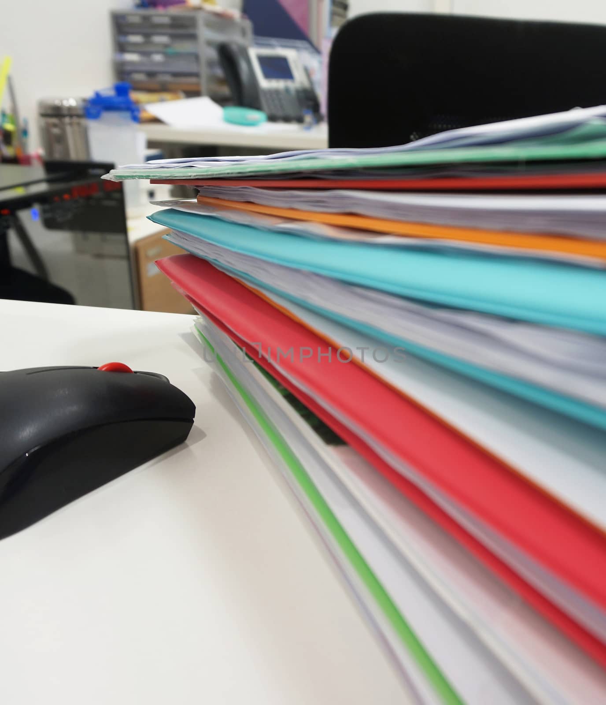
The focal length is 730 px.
> How big is the desk phone along its longest side in m?
0.29 meters
> What's the camera's distance to the blue plastic object in m?
1.46 meters
